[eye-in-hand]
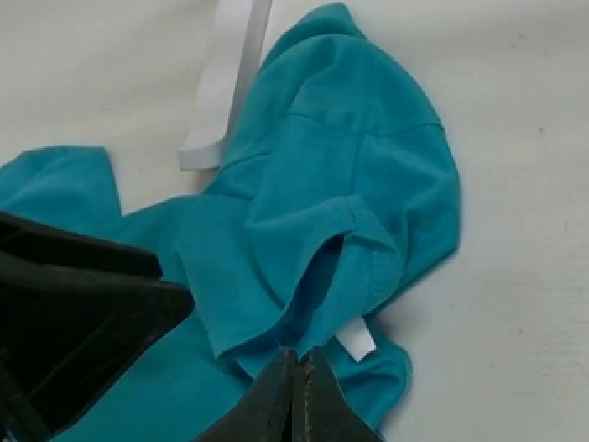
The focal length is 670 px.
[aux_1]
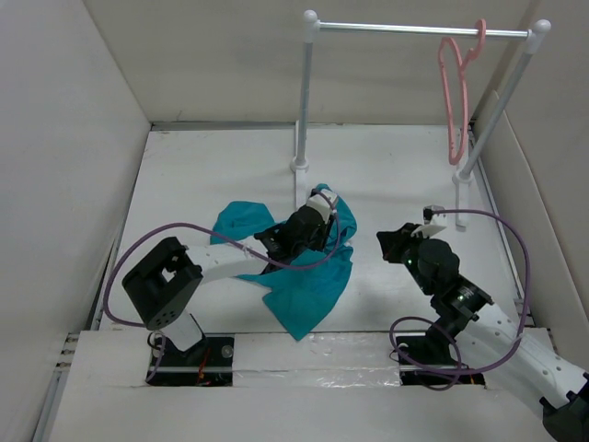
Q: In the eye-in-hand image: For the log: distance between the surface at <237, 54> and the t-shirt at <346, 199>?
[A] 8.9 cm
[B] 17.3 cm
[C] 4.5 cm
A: B
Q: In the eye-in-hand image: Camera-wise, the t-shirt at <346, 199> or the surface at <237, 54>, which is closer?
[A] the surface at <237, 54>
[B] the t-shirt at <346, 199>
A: B
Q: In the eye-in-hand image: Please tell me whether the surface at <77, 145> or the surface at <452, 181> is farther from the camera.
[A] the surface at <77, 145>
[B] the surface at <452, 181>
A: A
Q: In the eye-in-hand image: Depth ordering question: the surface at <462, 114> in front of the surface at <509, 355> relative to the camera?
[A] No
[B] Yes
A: A
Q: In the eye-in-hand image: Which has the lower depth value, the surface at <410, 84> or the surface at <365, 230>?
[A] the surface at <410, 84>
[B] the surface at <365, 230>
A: B
